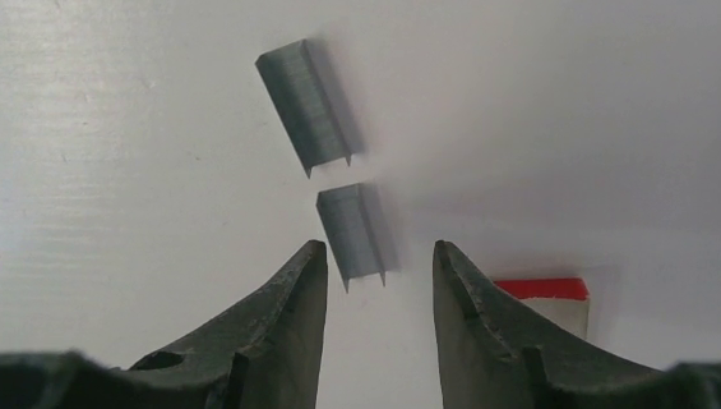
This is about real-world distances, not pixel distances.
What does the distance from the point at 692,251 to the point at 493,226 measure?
66mm

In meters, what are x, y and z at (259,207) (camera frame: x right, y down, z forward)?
(-0.031, 0.001, 0.170)

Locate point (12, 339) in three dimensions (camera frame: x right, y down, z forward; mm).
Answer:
(-125, 48, 202)

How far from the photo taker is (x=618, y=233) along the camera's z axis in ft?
0.556

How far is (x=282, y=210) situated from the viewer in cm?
17.0

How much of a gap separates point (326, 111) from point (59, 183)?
85 mm

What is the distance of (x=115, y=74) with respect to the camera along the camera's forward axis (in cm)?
15.0

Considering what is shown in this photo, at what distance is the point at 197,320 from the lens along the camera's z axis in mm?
194

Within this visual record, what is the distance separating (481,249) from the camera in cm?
17.5

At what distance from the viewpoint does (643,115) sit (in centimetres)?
14.9

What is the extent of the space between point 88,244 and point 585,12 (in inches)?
6.41

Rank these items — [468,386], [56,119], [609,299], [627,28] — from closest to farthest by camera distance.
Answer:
[468,386]
[627,28]
[56,119]
[609,299]

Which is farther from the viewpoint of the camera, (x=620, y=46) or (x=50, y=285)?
(x=50, y=285)

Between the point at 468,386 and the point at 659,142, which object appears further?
the point at 659,142

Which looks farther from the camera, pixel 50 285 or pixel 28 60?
pixel 50 285

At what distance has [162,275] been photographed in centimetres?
18.5

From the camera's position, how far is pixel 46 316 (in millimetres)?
196

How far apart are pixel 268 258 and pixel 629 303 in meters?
0.123

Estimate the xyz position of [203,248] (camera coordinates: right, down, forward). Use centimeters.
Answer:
(-5.0, 1.4, 17.8)

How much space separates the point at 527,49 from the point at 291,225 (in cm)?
8.6

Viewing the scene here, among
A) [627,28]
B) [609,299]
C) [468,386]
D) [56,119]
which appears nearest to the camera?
[468,386]

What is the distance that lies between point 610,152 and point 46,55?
158 mm

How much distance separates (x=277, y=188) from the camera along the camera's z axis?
166mm
